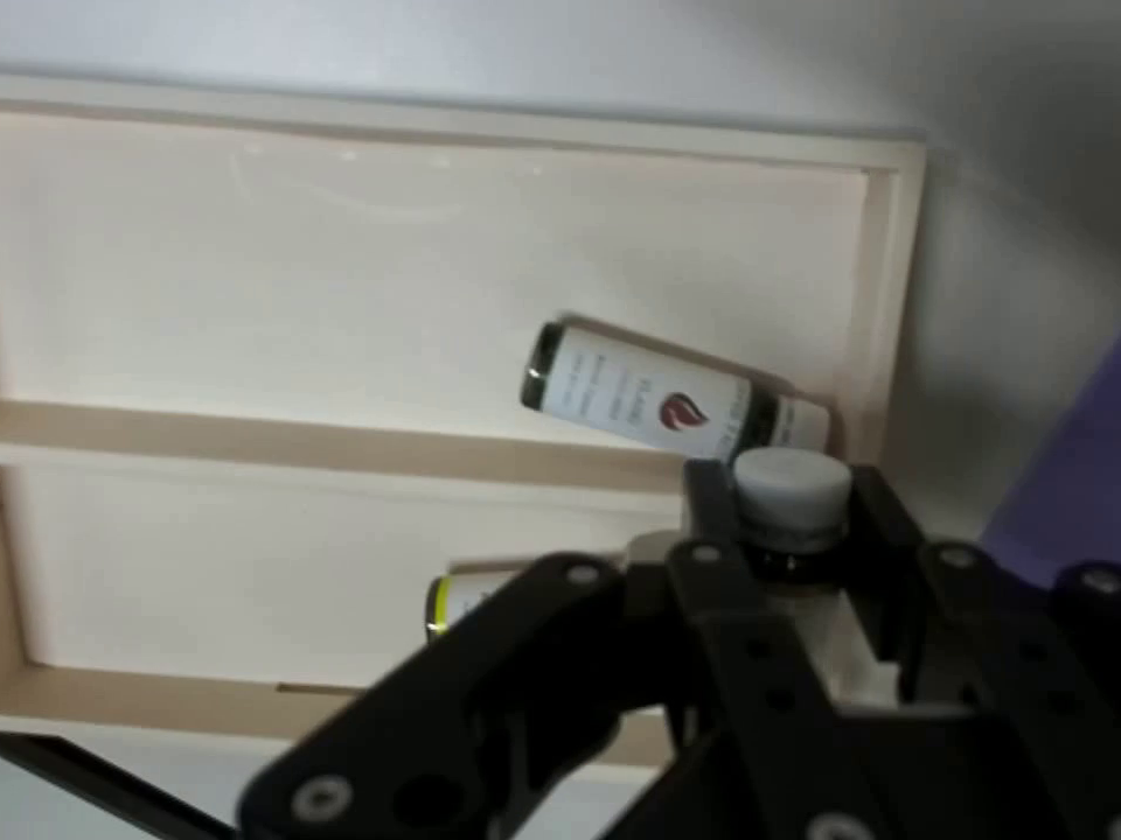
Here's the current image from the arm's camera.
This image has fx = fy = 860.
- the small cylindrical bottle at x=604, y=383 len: 78 millimetres
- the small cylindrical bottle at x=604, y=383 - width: 23 millimetres
